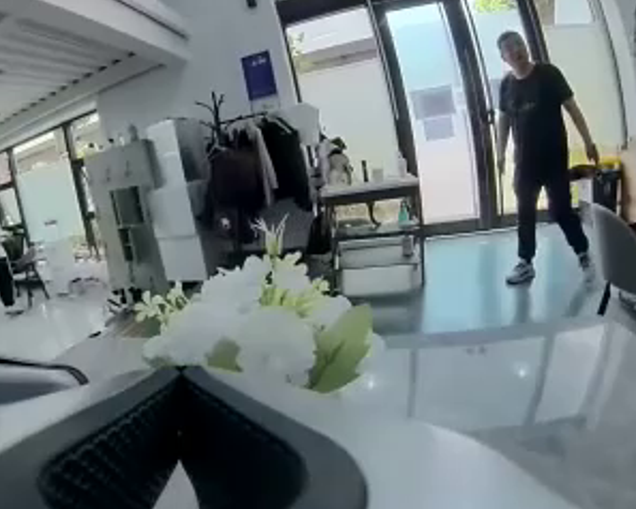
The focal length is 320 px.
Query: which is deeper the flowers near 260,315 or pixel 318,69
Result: I'd go with pixel 318,69.
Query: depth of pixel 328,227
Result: It's roughly 281 cm from the lens.
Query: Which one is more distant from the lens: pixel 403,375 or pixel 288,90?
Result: That would be pixel 288,90.
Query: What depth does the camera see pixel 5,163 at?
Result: The camera is 314 cm from pixel 5,163.
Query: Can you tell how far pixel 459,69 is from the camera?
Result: The depth is 300 cm.
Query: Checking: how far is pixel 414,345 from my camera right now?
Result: Close to 62 cm.
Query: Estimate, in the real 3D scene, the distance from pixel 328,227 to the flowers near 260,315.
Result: ~266 cm
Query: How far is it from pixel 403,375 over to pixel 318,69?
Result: ~327 cm
